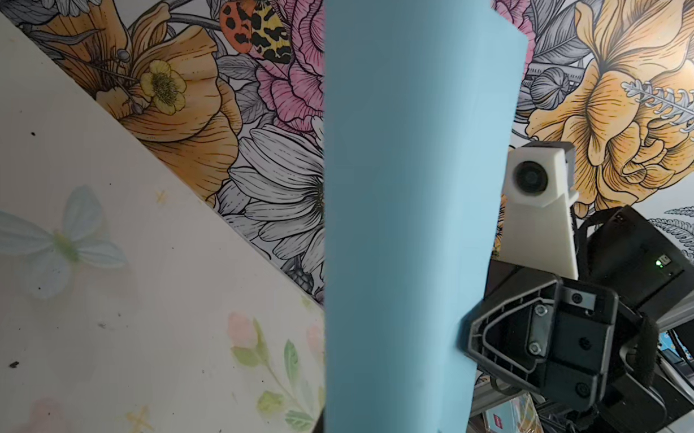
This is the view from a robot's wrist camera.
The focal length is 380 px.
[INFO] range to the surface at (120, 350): 34.4 cm
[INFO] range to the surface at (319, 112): 51.1 cm
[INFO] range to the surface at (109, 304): 35.7 cm
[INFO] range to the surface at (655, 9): 42.2 cm
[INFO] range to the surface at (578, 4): 42.7 cm
